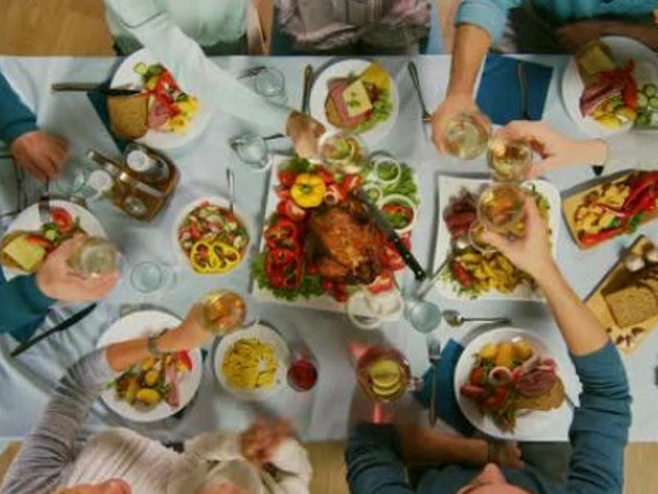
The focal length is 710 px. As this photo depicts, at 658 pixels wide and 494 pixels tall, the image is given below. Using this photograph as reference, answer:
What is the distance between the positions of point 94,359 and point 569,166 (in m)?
1.18

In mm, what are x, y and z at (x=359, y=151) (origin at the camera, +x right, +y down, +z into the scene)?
(73, -223, 1647)

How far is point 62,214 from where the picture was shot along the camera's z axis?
1.72m

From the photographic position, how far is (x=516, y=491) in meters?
1.47

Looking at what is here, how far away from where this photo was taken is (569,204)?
1.66 m

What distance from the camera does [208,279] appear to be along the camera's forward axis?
67.2 inches

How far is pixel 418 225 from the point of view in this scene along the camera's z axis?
1.70m

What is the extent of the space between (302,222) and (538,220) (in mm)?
548

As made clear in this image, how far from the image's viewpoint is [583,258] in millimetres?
1669

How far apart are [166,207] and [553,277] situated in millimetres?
925

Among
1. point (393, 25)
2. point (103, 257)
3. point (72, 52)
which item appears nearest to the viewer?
point (103, 257)

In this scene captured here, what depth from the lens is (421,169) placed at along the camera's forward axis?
1712 mm

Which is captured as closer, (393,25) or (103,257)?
(103,257)

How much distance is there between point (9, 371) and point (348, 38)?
47.9 inches

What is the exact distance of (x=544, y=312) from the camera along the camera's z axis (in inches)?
65.3

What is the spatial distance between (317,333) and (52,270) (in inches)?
23.5

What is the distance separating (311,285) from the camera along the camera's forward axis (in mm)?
1662

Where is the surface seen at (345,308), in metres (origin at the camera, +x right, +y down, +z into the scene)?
(0.04, 0.14, 1.66)

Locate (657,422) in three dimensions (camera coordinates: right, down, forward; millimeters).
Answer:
(773, 415, 1621)

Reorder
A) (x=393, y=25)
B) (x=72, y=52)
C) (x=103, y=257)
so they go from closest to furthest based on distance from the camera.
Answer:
(x=103, y=257), (x=393, y=25), (x=72, y=52)

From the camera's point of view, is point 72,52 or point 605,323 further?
point 72,52
